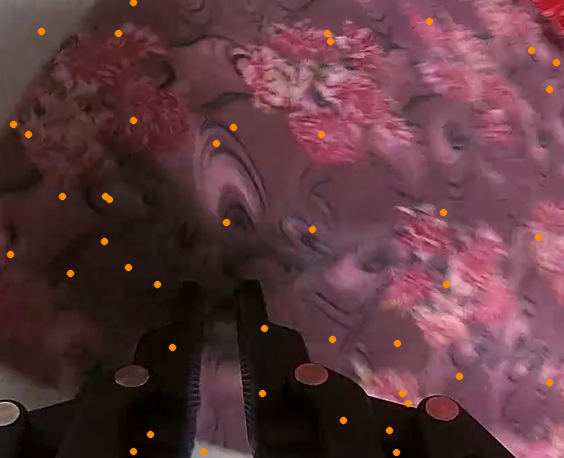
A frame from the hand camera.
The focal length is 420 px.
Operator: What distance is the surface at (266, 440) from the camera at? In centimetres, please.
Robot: 7.5
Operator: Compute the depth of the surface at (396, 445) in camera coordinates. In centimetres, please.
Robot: 7.6
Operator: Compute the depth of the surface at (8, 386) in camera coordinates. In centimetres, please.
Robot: 10.4
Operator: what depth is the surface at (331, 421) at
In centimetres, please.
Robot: 7.2
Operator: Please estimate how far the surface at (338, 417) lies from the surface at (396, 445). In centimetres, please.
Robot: 1.6
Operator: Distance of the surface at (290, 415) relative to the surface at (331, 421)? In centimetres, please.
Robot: 1.2
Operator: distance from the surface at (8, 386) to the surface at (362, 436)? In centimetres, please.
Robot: 10.3
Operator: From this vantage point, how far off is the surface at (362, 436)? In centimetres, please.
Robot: 6.8
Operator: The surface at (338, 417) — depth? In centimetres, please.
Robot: 7.4
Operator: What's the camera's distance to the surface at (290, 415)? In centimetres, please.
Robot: 8.1
